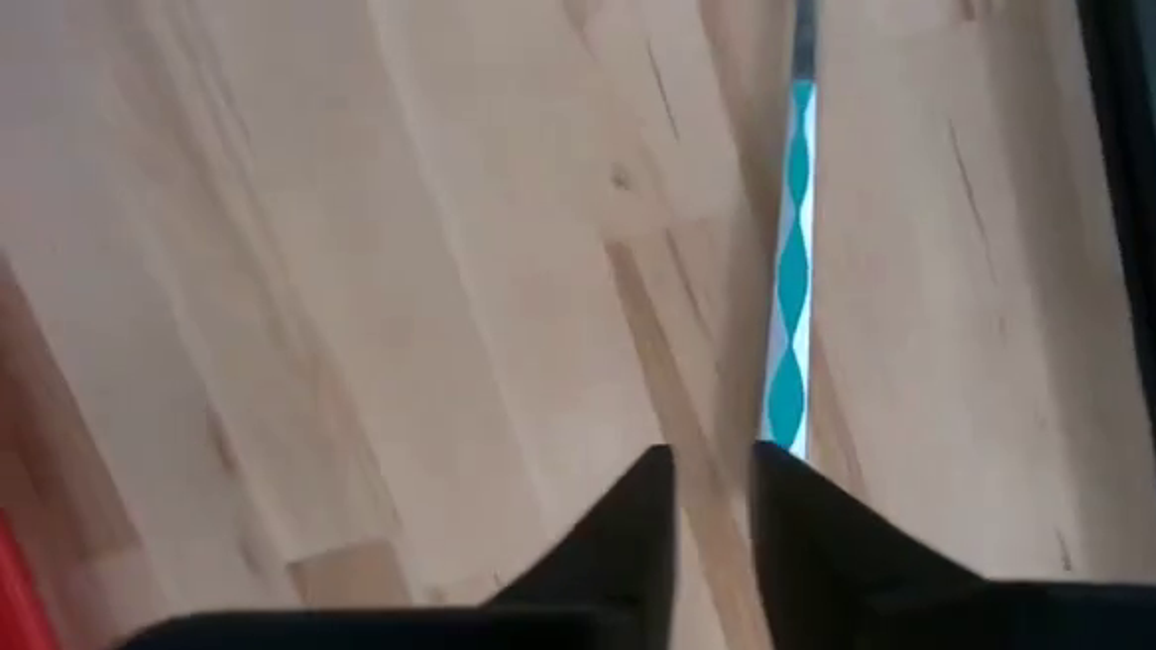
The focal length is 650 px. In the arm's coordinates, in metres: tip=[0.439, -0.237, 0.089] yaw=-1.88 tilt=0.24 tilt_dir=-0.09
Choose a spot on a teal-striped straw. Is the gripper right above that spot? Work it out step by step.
Teal-striped straw: pixel (786, 389)
Where the gripper would land: (699, 383)
Gap right in the image ≈ 0.025 m
Gap up in the image ≈ 0.000 m
Image right, in the arm's axes = (cos(yaw), sin(yaw)) = (cos(-1.88), sin(-1.88)) = (-0.304, -0.953)
Image up, in the arm's axes = (-sin(yaw), cos(yaw)) = (0.953, -0.304)
Move = gap right · image right + gap up · image up = 0.025 · (-0.304, -0.953) + 0.000 · (0.953, -0.304) = (-0.008, -0.024) m
Goal = tip + move = (0.439, -0.237) + (-0.008, -0.024) = (0.431, -0.261) m
Length of the move = √((-0.008)² + (-0.024)²) = 0.025 m
Lined up (within 0.02 m)? 0.025 ≥ 0.02, so no
